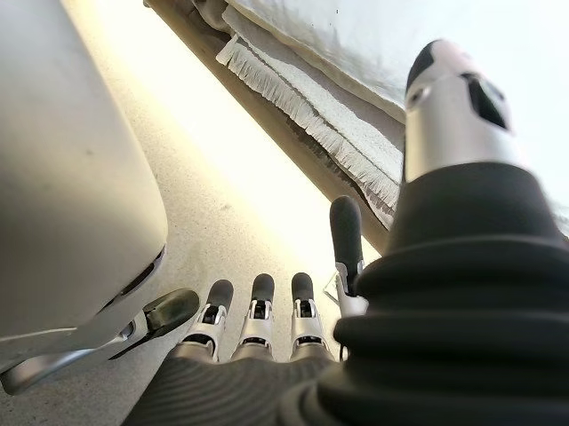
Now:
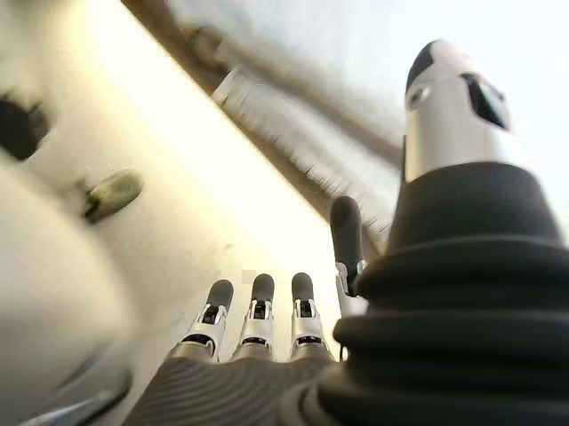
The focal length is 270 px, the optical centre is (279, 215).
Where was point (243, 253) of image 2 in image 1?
[238, 213]
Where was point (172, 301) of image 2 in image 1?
[171, 253]
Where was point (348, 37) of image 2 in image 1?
[345, 3]
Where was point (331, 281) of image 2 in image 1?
[319, 244]
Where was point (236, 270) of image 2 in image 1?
[231, 228]
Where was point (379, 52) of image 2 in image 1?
[371, 18]
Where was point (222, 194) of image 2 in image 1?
[220, 158]
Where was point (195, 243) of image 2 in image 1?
[193, 201]
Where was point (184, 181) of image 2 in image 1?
[183, 143]
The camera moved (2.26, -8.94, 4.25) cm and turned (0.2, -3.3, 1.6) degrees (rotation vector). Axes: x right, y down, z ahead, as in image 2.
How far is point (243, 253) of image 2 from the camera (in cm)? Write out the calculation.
Match in image 1: (238, 213)
Lens distortion: small
Corrected for the turn = (238, 213) rotated by (-0.2, 3.3, -1.6) degrees = (254, 215)
Shift in y = 215 - 253 = -38 px
Pixels from centre = 215 - 215 = 0 px
Depth = (focal length * move down - pixels from centre * move ahead) / shift = (270 * (-8.94) - 0 * 4.25) / (-38) = (-2413.8 - 0) / (-38) = -2413.8 / (-38) = 63.5 cm
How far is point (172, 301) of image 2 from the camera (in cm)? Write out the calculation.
Match in image 1: (171, 253)
Lens distortion: small
Corrected for the turn = (171, 253) rotated by (-0.2, 3.3, -1.6) degrees = (190, 256)
Shift in y = 256 - 301 = -45 px
Pixels from centre = 256 - 215 = 41 px
Depth = (focal length * move down - pixels from centre * move ahead) / shift = (270 * (-8.94) - 41 * 4.25) / (-45) = (-2413.8 - 174.25) / (-45) = -2588.05 / (-45) = 57.5 cm
